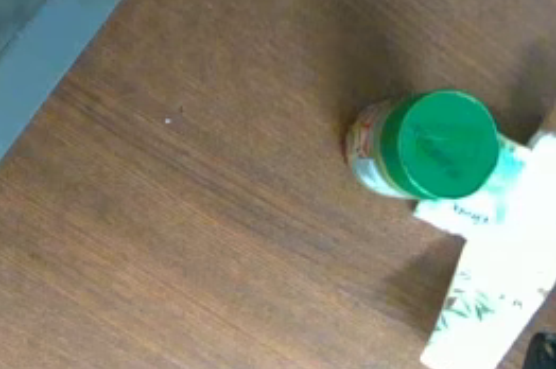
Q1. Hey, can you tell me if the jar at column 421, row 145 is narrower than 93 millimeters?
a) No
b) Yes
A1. b)

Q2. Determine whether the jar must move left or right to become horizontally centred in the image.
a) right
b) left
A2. b)

